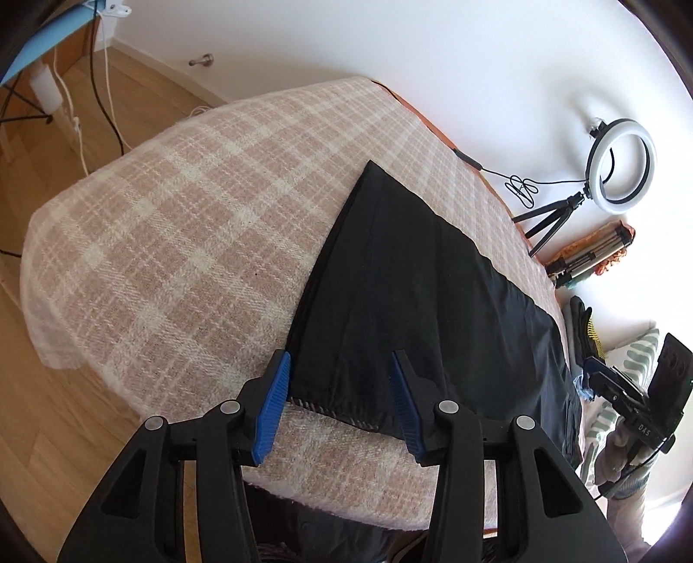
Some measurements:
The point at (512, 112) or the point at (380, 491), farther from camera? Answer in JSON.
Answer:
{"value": "point at (512, 112)"}
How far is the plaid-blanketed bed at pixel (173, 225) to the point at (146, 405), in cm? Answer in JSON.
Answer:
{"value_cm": 9.0}
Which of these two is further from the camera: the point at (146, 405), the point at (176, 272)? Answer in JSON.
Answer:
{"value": "point at (176, 272)"}
